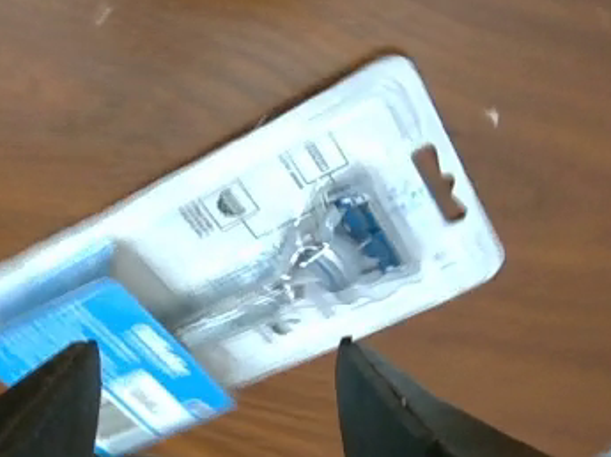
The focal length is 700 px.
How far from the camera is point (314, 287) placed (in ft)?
0.89

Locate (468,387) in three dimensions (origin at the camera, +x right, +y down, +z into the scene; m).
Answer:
(0.073, 0.072, 0.321)

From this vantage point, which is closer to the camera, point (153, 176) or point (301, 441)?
point (153, 176)

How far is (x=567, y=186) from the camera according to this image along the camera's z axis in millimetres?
262

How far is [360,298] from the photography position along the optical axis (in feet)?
0.92

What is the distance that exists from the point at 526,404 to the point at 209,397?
0.15 metres

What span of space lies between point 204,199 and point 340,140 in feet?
0.17

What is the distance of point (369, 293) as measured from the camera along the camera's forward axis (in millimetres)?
278

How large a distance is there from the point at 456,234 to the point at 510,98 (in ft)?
0.17

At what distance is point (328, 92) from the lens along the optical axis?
0.23 m

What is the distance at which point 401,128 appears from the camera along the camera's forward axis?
236 millimetres

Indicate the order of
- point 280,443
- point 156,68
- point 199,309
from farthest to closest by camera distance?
point 280,443, point 199,309, point 156,68

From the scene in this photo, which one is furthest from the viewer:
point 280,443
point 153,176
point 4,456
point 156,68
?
point 280,443

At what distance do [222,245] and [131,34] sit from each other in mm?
82

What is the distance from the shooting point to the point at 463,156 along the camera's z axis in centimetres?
24.9

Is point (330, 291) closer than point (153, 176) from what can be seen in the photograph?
No

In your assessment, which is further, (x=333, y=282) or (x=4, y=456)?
(x=333, y=282)

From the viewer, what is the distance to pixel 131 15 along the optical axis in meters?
0.21

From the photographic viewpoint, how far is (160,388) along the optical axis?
269 mm

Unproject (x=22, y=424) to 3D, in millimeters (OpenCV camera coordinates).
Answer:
(-38, 26, 89)

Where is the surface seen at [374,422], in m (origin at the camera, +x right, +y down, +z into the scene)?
(0.011, 0.030, 0.110)

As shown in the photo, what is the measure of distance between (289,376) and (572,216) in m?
0.13

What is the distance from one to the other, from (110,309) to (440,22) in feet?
0.47
